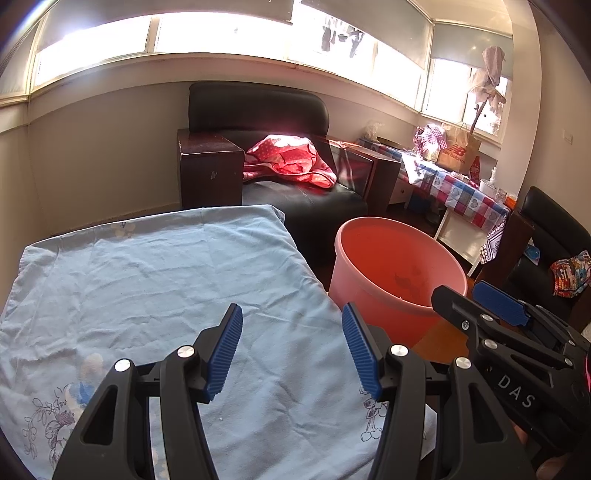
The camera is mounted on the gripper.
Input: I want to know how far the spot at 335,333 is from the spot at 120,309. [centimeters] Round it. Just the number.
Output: 25
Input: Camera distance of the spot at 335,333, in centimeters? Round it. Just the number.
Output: 23
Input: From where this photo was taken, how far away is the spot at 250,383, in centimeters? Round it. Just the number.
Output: 18
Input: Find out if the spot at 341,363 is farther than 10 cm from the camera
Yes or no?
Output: yes
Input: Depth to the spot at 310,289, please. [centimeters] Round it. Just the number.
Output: 27
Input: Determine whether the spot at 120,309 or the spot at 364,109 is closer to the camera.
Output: spot at 120,309
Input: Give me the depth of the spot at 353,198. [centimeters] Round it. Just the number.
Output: 93
